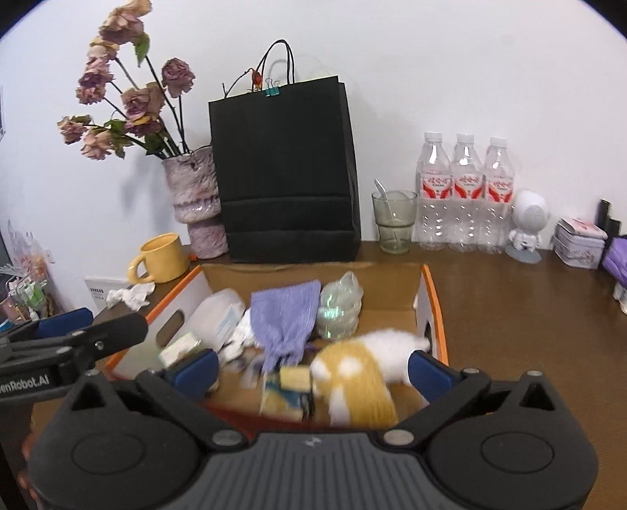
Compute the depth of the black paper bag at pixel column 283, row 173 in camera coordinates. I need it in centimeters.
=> 47.6 centimeters.
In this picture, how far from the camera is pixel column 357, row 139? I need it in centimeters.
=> 51.5 centimeters.
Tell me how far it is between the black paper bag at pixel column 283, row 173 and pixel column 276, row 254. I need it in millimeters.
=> 157 millimeters.
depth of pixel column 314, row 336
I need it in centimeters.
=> 36.0 centimeters.
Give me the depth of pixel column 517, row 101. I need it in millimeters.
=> 372 millimeters.
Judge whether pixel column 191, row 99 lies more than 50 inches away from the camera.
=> No.
